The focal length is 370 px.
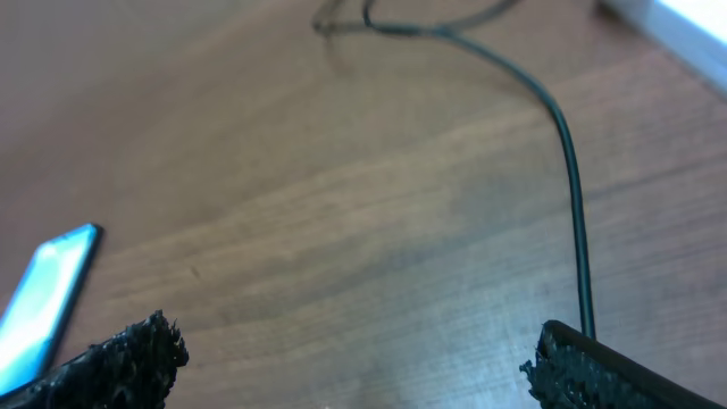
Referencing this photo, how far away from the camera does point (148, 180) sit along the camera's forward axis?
34.6 cm

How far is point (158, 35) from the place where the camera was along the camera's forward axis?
0.535 meters

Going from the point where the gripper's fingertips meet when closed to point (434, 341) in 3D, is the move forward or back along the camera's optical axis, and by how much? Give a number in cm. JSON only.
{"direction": "forward", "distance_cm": 6.8}

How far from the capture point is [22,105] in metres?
0.598

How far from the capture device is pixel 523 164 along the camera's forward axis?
0.638 ft

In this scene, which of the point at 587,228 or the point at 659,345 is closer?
the point at 659,345

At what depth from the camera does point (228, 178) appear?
0.295 m

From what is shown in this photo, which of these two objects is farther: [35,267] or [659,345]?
[35,267]

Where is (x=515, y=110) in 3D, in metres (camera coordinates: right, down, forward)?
(0.091, -0.054, 0.217)

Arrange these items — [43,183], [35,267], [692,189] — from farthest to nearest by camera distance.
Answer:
[43,183] > [35,267] > [692,189]

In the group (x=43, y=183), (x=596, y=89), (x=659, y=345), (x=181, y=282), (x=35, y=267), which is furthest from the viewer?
(x=43, y=183)

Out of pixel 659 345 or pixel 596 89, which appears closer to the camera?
pixel 659 345

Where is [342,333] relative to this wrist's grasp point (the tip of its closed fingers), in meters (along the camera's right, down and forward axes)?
(-0.009, 0.030, 0.088)

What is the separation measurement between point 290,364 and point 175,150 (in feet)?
0.853

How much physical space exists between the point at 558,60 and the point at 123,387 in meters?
0.258

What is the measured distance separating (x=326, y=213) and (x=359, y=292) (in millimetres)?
60

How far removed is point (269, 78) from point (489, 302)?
0.296m

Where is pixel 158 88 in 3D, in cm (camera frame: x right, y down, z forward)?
(-25.9, -14.7, 46.9)

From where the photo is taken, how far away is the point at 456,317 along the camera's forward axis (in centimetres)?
16.5

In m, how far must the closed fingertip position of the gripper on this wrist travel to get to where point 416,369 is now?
0.079

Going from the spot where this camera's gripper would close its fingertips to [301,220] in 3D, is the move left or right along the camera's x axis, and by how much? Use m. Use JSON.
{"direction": "left", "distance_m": 0.037}

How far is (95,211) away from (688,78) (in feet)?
1.508

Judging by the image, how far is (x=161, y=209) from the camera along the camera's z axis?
309mm

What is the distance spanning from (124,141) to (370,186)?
34.1 centimetres

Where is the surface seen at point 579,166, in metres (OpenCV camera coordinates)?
(0.108, -0.018, 0.180)

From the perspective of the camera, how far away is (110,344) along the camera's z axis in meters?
0.074

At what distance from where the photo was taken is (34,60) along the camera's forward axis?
0.547 meters
